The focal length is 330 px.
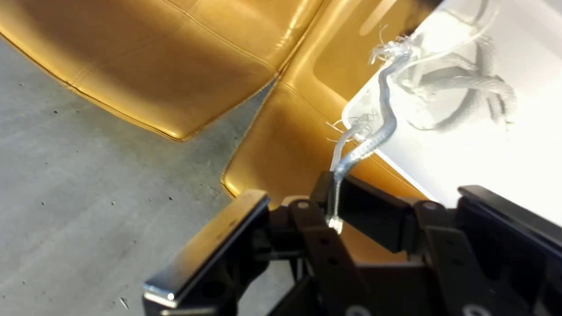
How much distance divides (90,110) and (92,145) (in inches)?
3.49

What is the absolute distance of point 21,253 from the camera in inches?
14.84

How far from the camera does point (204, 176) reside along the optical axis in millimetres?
624

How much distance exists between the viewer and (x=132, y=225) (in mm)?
474

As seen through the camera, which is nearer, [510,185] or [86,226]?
[86,226]

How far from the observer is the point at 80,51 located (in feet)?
1.56

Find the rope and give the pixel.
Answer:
(387, 123)

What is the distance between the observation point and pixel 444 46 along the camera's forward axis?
1.767ft

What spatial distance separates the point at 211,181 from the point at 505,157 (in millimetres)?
529

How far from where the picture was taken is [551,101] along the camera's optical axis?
1.701ft

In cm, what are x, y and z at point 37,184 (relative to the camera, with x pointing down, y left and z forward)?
(3.5, 32.9, 44.3)

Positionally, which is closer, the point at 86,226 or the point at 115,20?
the point at 86,226

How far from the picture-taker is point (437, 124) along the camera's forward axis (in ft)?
1.94

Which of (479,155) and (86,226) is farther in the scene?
(479,155)

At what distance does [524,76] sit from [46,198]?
2.374 feet

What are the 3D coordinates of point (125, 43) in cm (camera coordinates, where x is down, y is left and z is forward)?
(-18.5, 24.9, 52.6)

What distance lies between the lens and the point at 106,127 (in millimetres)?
578
